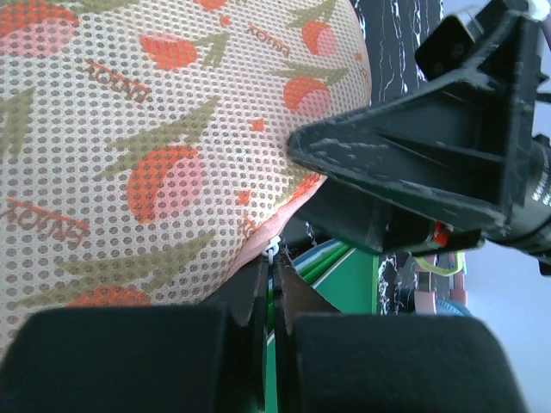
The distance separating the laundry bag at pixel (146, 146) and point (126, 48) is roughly 0.036 meters.
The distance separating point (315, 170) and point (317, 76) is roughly 0.045 meters.
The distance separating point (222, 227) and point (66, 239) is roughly 0.044 meters.
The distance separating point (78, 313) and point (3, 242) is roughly 0.076 meters.
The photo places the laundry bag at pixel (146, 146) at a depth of 0.105 meters.
